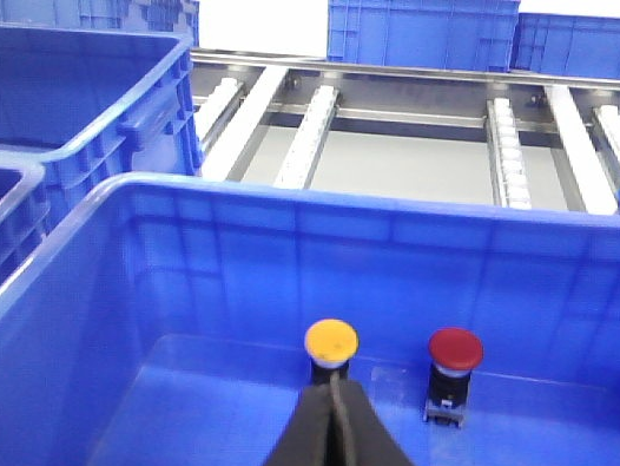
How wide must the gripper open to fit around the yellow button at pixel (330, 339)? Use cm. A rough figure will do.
I'd say 4 centimeters.
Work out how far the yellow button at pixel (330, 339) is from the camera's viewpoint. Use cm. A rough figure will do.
That's 41 centimeters.
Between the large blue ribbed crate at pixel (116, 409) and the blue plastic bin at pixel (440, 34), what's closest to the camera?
The large blue ribbed crate is the nearer one.
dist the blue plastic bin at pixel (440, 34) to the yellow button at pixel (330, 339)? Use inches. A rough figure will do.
approx 37 inches
